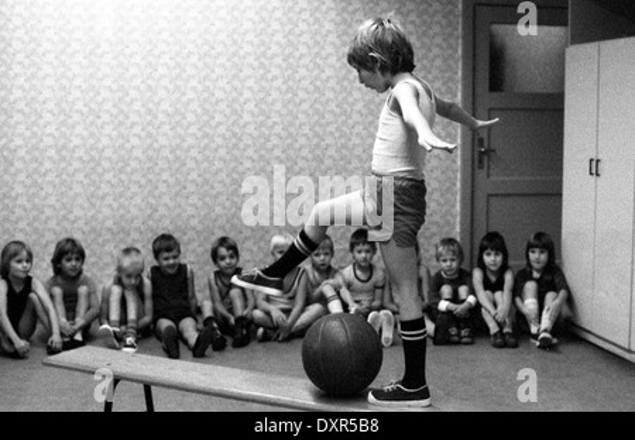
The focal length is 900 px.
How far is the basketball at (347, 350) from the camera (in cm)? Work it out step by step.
Edges: (342, 312), (342, 398)
Actual size ≈ 29.8 cm
Apparent size = 398 − 312 = 86 px
Depth = focal length × actual size / apparent size = 900 × 29.8 / 86 = 311.9 cm
